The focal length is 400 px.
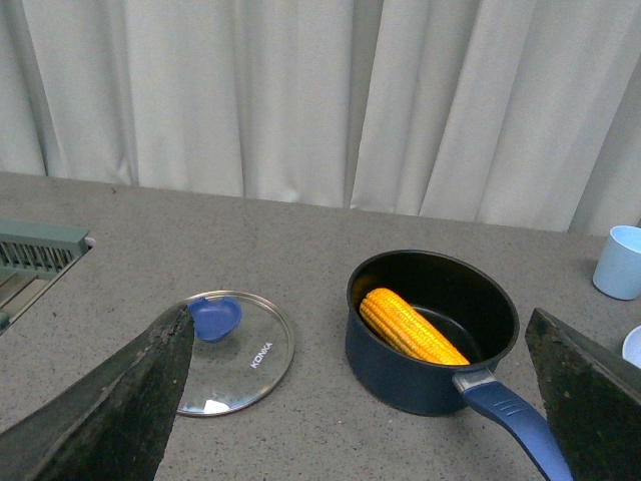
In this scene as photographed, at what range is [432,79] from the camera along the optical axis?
60.0 cm

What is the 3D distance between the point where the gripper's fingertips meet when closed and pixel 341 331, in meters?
0.38

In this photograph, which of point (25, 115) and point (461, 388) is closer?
point (461, 388)

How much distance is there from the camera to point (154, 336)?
8.3 centimetres

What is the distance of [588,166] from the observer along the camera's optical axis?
65.0cm

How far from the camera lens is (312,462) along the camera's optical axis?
0.34 meters

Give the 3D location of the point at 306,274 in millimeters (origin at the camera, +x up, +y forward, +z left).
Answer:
(-38, 562, 18)

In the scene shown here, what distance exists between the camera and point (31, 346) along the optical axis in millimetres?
431

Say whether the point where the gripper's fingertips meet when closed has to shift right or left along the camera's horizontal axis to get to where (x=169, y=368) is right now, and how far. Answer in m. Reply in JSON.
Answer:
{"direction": "left", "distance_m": 0.042}

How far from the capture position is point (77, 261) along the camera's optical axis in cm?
55.9

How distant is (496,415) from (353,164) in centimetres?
47.8

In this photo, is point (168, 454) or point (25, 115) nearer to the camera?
point (168, 454)

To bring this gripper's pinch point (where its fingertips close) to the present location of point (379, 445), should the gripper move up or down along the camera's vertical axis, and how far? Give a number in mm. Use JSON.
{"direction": "down", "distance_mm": 161}

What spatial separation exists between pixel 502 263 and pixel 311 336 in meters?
0.34

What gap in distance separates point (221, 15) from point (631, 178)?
70.1cm

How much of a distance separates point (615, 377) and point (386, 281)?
0.41 metres

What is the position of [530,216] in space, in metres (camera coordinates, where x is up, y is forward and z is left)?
(0.052, 0.694, -0.367)

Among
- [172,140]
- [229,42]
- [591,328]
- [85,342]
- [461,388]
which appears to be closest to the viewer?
[461,388]

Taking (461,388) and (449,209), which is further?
(449,209)

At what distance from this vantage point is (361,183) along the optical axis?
687mm

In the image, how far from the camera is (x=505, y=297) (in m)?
0.42

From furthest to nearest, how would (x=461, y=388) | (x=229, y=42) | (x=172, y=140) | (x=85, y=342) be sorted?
(x=172, y=140)
(x=229, y=42)
(x=85, y=342)
(x=461, y=388)

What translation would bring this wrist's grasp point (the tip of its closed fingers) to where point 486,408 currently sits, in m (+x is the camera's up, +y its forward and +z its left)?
(-0.106, 0.204, -0.118)

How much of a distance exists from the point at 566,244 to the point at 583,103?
0.743 ft

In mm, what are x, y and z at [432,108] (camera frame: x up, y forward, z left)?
(216, 624, -176)

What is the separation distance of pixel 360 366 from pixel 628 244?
44.8 cm

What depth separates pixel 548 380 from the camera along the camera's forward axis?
9.0 centimetres
